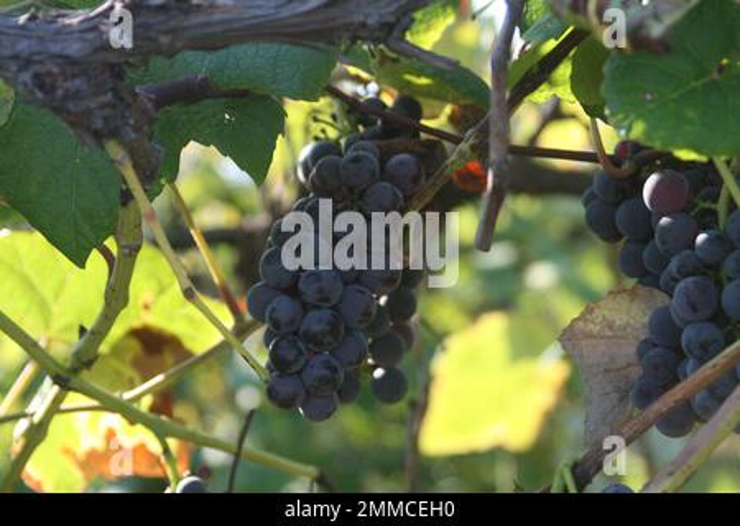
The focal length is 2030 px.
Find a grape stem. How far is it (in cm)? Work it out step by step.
Pixel: (171, 255)
Edges: (106, 143), (262, 380)
Size in the image = √((262 − 106)² + (380 − 143)²) = 284 px
Real size ≈ 10.6 cm
Depth = focal length × real size / size in the image = 2030 × 10.6 / 284 = 75.8 cm
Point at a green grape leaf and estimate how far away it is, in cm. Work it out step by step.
Pixel: (250, 69)
Edges: (130, 71), (331, 69)
Size in the image = √((331 − 130)² + (71 − 69)²) = 201 px
Real size ≈ 8.4 cm
Depth = focal length × real size / size in the image = 2030 × 8.4 / 201 = 84.8 cm
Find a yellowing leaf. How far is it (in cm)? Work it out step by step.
Pixel: (609, 354)
Edges: (591, 444), (624, 291)
Size in the image = √((624 − 591)² + (444 − 291)²) = 157 px
Real size ≈ 6.5 cm
Depth = focal length × real size / size in the image = 2030 × 6.5 / 157 = 84.0 cm
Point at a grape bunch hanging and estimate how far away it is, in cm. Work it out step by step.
Pixel: (342, 299)
Edges: (316, 418), (375, 99)
Size in the image = √((375 − 316)² + (418 − 99)²) = 324 px
Real size ≈ 13.1 cm
Depth = focal length × real size / size in the image = 2030 × 13.1 / 324 = 82.1 cm
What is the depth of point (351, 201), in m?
0.833
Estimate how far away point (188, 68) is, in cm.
85.3
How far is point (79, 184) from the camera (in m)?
0.858
